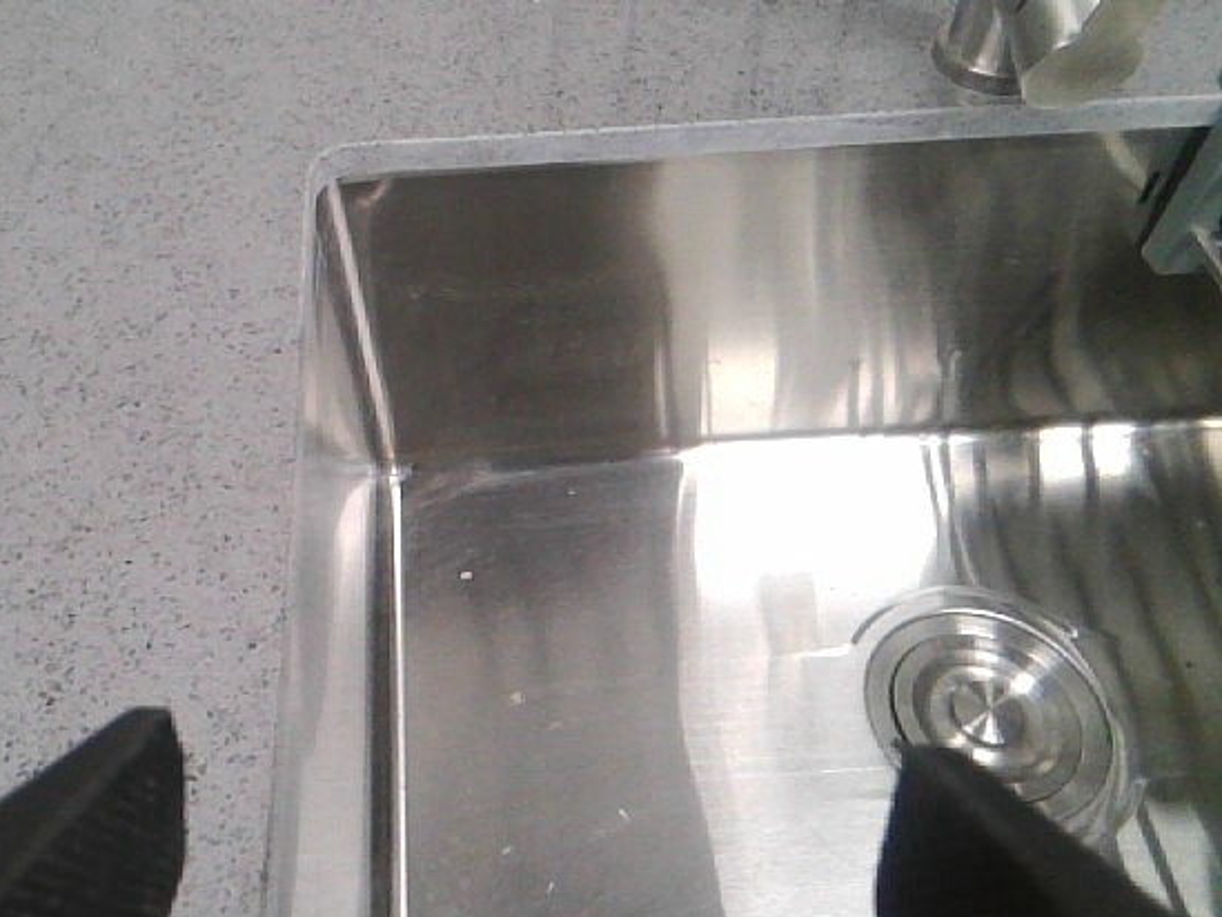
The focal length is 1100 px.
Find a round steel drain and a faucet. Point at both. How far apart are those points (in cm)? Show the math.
Round steel drain: at (971, 673), depth ≈ 53.1 cm
Faucet: at (1051, 54), depth ≈ 40.0 cm
Difference across the image ≈ 24.8 cm
Depth difference = 53.1 - 40.0 = 13.1 cm
Total distance = √(difference across the image² + depth difference²) = √(24.8² + 13.1²) = 28.0 cm
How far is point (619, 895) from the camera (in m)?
0.469
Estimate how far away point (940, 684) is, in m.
0.528
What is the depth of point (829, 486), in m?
0.589
